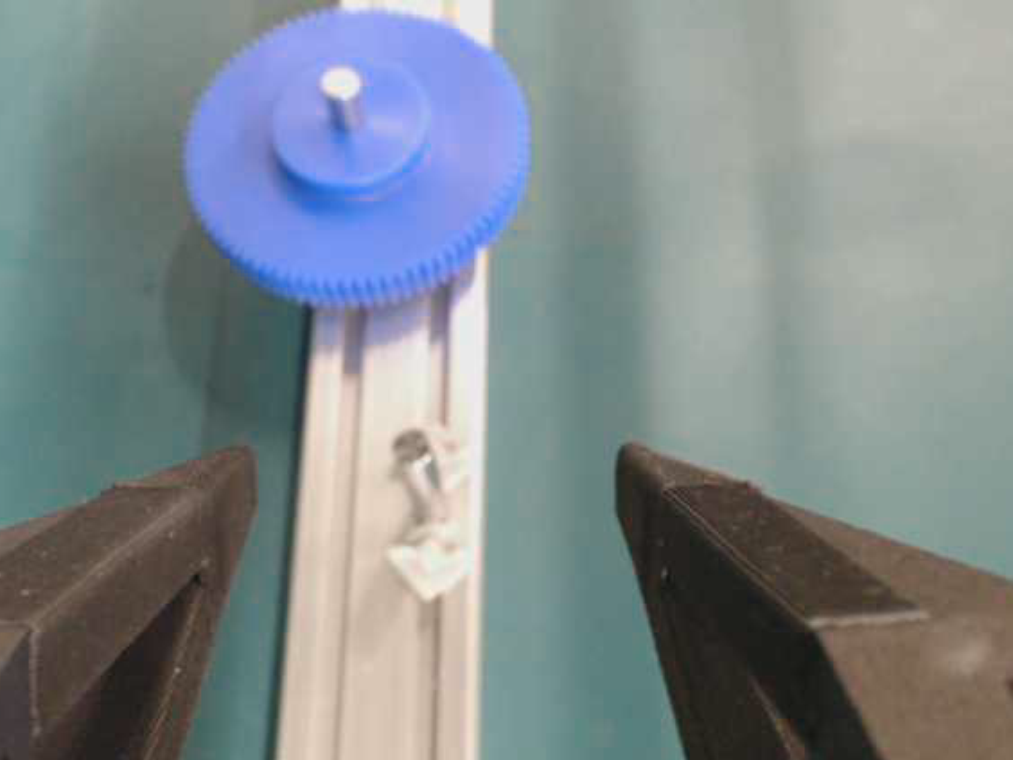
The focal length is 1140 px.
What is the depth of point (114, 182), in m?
0.487
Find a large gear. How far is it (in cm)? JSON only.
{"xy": [351, 198], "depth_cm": 39.6}
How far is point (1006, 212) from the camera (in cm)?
44.1
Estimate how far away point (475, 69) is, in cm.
41.3
